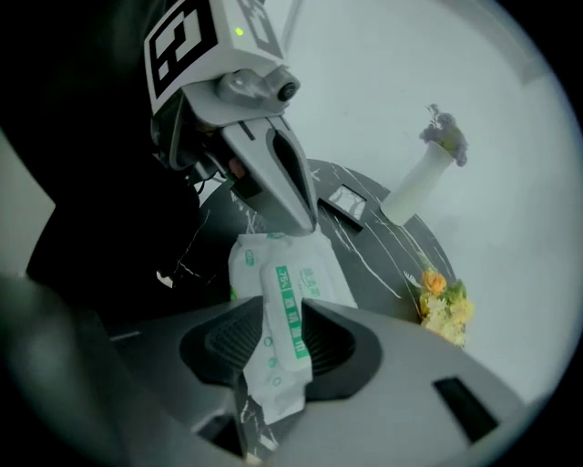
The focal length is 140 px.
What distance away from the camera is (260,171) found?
94 mm

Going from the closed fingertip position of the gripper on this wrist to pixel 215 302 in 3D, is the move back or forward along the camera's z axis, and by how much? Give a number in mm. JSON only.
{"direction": "forward", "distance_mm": 28}

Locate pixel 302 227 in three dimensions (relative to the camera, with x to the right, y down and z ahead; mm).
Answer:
(15, -4, 122)

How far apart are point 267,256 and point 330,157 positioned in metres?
0.576

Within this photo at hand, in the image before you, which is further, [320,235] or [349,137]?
[349,137]

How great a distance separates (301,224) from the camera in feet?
0.394

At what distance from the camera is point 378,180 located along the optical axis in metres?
0.520

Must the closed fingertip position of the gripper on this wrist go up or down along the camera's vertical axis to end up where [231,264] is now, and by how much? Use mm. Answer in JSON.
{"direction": "up", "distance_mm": 20}

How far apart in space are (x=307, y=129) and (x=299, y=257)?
580 mm

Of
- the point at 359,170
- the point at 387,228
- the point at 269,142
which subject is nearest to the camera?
the point at 269,142

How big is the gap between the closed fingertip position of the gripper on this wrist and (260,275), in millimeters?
25

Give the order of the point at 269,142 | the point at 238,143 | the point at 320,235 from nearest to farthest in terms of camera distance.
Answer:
the point at 238,143 < the point at 269,142 < the point at 320,235

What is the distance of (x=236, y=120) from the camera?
7.6 cm

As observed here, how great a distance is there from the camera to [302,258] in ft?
0.458

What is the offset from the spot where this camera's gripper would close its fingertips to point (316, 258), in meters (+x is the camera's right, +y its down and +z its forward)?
(0.040, -0.024, 0.038)

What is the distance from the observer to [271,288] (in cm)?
11.4

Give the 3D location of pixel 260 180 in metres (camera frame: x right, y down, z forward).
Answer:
(-0.019, -0.038, 0.096)

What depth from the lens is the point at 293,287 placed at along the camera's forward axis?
0.390 feet

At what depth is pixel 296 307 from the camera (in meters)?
0.109

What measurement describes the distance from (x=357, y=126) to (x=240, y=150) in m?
0.571

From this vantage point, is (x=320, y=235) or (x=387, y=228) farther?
(x=387, y=228)

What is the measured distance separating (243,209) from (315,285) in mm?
175

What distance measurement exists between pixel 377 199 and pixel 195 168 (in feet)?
1.632

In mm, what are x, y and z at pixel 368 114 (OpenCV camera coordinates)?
(305, -436, 369)

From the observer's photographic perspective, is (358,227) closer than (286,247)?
No

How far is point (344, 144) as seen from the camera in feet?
1.576

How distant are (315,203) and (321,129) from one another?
52.2 centimetres
